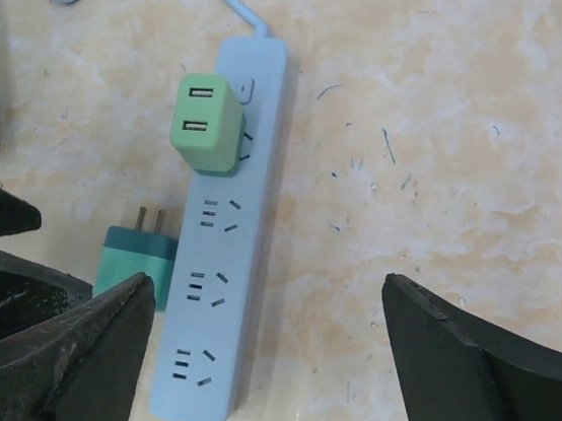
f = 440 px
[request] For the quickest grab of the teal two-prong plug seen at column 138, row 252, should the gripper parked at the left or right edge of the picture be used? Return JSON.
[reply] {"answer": "left"}
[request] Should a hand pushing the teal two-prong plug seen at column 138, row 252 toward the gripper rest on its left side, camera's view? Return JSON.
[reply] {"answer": "yes"}
